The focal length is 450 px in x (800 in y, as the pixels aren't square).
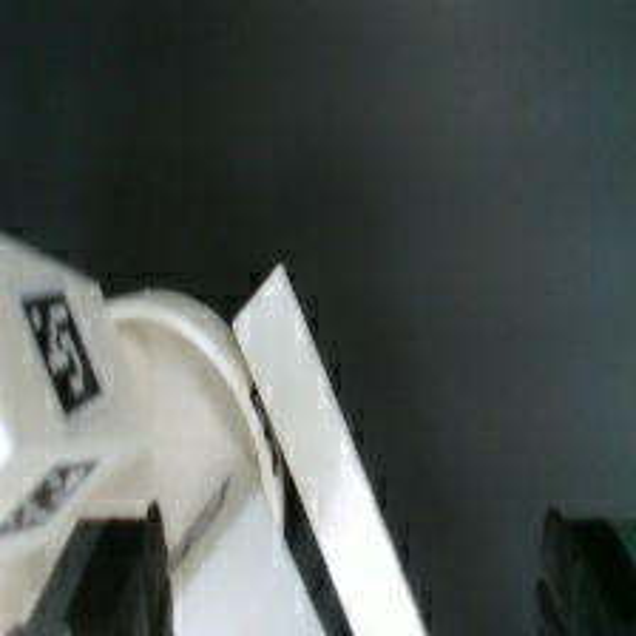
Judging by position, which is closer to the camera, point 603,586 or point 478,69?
point 603,586

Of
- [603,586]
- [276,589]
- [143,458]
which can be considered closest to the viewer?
[603,586]

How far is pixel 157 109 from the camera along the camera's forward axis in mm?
181

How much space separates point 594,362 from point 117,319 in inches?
7.60

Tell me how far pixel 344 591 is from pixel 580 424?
0.11 metres

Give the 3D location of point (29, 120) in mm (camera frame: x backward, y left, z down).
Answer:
(-179, 117, -43)

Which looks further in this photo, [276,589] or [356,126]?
[356,126]

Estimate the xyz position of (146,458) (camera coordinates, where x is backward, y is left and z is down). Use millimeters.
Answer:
(-176, 69, 32)

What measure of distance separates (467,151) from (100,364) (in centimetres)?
14.5

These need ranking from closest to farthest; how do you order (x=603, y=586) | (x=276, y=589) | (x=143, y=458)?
(x=603, y=586) < (x=276, y=589) < (x=143, y=458)

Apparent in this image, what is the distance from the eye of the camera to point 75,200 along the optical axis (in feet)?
0.59

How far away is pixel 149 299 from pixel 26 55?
8.1 cm

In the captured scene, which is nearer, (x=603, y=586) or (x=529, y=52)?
(x=603, y=586)

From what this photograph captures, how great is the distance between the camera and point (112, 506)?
0.18m

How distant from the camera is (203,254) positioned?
18.3 centimetres

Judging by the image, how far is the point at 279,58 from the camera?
0.599 feet

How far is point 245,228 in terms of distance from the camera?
7.24 inches

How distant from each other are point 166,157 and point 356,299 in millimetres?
84

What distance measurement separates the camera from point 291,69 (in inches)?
7.20

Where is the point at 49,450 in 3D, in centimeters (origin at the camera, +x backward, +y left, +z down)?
(-10.5, 6.4, 1.8)

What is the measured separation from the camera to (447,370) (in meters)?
0.19

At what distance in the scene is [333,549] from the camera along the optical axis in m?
0.16

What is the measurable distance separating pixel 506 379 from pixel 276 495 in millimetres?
101
